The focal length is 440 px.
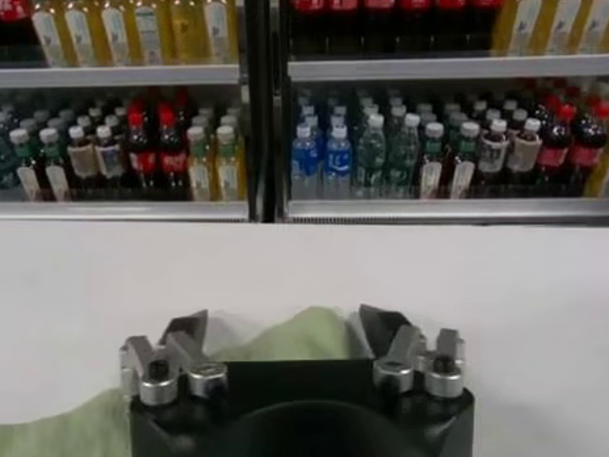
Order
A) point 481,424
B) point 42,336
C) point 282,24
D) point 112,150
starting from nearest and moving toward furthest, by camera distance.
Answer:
1. point 481,424
2. point 42,336
3. point 282,24
4. point 112,150

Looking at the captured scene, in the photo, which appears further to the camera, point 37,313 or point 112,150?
point 112,150

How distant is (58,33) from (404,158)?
813 millimetres

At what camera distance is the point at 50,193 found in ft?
3.546

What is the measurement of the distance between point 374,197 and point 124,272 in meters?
0.894

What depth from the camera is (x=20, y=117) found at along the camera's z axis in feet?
3.564

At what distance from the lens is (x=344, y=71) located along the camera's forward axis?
920mm

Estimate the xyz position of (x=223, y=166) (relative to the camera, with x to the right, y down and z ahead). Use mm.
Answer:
(-198, -151, 1047)

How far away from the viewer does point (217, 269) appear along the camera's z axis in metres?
0.259

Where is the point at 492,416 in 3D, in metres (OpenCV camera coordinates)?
(0.079, 0.079, 0.188)

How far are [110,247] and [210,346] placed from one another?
0.106 metres

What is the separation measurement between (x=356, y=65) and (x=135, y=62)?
0.477 meters

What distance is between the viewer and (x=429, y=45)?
94.0 cm

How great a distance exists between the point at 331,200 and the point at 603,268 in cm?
82.9

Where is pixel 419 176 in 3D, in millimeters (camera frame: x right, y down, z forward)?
(276, -126, 1076)

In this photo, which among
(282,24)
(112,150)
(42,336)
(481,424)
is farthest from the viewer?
(112,150)

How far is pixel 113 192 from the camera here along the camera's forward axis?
1081mm

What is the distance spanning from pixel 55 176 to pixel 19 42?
309 millimetres

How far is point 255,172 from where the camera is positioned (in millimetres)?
987

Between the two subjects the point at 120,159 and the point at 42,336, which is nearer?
the point at 42,336

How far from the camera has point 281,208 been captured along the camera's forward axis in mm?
1053

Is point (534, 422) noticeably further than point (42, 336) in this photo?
No

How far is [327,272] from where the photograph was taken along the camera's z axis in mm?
259
